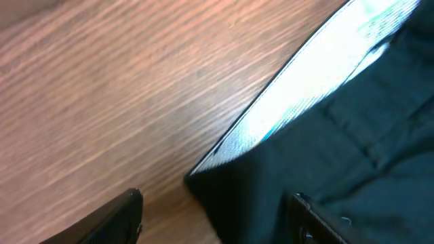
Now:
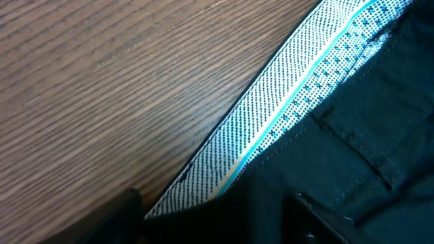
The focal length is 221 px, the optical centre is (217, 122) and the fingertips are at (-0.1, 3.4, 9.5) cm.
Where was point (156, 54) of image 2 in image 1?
[197, 59]
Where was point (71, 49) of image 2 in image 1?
[134, 54]
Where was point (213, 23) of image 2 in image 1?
[241, 35]
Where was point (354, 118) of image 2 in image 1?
[351, 111]
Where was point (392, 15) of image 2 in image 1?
[392, 29]
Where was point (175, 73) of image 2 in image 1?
[211, 74]
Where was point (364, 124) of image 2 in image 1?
[359, 116]
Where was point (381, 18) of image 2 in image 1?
[382, 31]
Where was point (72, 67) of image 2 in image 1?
[135, 68]
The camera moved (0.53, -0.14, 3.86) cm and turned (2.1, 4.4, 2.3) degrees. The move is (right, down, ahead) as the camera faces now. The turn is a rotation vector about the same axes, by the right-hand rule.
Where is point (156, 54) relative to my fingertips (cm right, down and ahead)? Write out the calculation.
Same point in image 1: (197, 59)
Lens distortion: small
With the camera's turn undone = (197, 59) rotated by (-2.1, -4.4, -2.3) degrees = (178, 68)
Parallax in x = 178 - 156 = 22 px
Pixels from centre = 178 - 217 = -39 px
Depth = (focal length * move right - pixels from centre * move ahead) / parallax = (221 * 0.53 - (-39) * 3.86) / 22 = (117.13 - (-150.54)) / 22 = 267.67 / 22 = 12.2 cm
Right of the camera = (x - centre x) * depth / focal length = (156 - 217) * 12.2 / 221 = -3.4 cm
Down from the camera = (y - centre y) * depth / focal length = (54 - 122) * 12.2 / 221 = -3.8 cm
From the fingertips = (right, down, depth) - fingertips = (-3.4, -3.8, 12.2) - (-0.1, 3.4, 9.5) = (-3.3, -7.2, 2.7) cm
Would the fingertips close on that exact spot? no
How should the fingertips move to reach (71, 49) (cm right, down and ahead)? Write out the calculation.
Same point in image 1: (134, 54)
Lens distortion: small
With the camera's turn undone = (134, 54) rotated by (-2.1, -4.4, -2.3) degrees = (112, 64)
Parallax in x = 112 - 71 = 41 px
Pixels from centre = 112 - 217 = -105 px
Depth = (focal length * move right - pixels from centre * move ahead) / parallax = (221 * 0.53 - (-105) * 3.86) / 41 = (117.13 - (-405.3)) / 41 = 522.43 / 41 = 12.7 cm
Right of the camera = (x - centre x) * depth / focal length = (71 - 217) * 12.7 / 221 = -8.4 cm
Down from the camera = (y - centre y) * depth / focal length = (49 - 122) * 12.7 / 221 = -4.2 cm
From the fingertips = (right, down, depth) - fingertips = (-8.4, -4.2, 12.7) - (-0.1, 3.4, 9.5) = (-8.3, -7.6, 3.2) cm
Would the fingertips close on that exact spot? no
